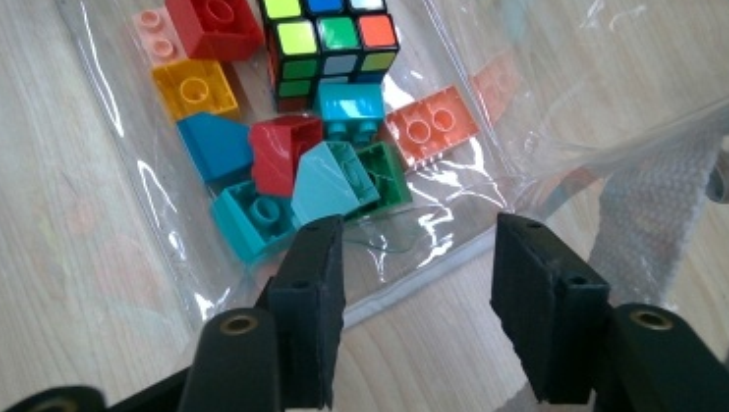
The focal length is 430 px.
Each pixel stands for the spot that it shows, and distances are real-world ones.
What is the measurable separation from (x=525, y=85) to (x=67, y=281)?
27.4cm

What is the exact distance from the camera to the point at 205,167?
195 mm

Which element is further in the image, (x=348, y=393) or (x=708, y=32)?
(x=708, y=32)

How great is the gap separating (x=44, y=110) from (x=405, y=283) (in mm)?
200

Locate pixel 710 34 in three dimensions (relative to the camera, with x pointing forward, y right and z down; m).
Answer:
(0.306, 0.256, -0.128)

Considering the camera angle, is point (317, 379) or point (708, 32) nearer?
point (317, 379)

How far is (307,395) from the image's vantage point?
7.6 cm

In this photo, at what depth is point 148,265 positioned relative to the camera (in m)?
0.21

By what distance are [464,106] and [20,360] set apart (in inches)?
9.66

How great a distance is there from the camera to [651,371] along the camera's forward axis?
53 mm

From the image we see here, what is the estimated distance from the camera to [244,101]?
235mm

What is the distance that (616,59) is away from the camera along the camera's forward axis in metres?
0.29

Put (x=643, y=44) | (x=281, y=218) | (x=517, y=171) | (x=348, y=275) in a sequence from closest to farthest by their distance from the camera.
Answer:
1. (x=281, y=218)
2. (x=348, y=275)
3. (x=517, y=171)
4. (x=643, y=44)

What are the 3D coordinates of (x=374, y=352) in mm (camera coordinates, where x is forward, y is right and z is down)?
(222, 5, 77)

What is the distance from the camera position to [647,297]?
0.265 feet

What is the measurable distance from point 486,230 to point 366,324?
0.283ft

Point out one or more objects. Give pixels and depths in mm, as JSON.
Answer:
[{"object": "colourful puzzle cube", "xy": [325, 34], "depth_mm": 187}]

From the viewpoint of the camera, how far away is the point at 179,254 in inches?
8.48
